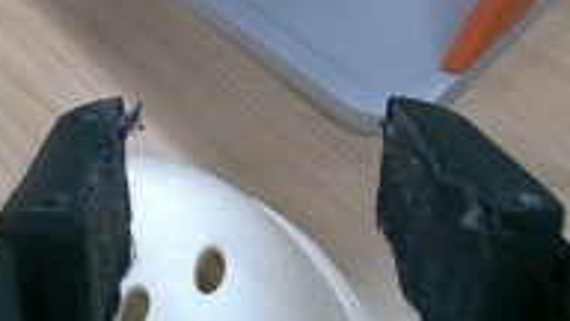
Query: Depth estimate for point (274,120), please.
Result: About 8.8 inches from the camera.
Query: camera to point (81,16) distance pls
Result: It's 10.1 inches away.
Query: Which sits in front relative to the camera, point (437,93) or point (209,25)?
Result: Point (437,93) is closer.
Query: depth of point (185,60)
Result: Maybe 9.4 inches.
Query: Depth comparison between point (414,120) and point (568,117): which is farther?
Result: My answer is point (568,117).
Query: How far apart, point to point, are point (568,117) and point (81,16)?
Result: It's about 7.2 inches.
